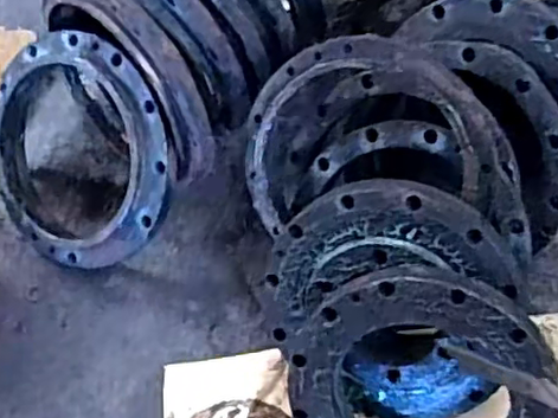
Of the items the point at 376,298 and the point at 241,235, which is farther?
the point at 241,235

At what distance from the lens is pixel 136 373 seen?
2.535ft

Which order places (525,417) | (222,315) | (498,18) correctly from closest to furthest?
(525,417)
(498,18)
(222,315)

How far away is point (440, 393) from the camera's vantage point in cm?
68.6

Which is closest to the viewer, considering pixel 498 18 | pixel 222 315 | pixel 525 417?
pixel 525 417

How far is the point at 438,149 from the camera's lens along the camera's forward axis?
68.7 cm

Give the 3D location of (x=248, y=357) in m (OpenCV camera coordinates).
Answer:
(-0.030, 0.148, 0.749)

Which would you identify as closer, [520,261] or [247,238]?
[520,261]

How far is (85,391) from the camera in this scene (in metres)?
0.764

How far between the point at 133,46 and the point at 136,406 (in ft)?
1.152

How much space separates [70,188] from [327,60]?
1.128 ft

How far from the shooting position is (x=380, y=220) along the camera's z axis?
2.139ft

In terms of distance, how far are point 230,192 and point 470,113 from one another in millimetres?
306

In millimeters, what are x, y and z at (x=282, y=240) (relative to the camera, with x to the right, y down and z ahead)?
(4, 30, 695)

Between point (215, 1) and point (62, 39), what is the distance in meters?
0.164

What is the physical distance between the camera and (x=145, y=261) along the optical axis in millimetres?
817

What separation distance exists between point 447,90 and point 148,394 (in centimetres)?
42.0

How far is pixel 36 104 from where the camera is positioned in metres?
0.889

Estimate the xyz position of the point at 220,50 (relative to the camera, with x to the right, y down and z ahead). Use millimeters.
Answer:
(-53, -148, 713)

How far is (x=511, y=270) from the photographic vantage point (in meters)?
0.633

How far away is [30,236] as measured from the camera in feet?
2.696

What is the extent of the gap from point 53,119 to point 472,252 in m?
0.510
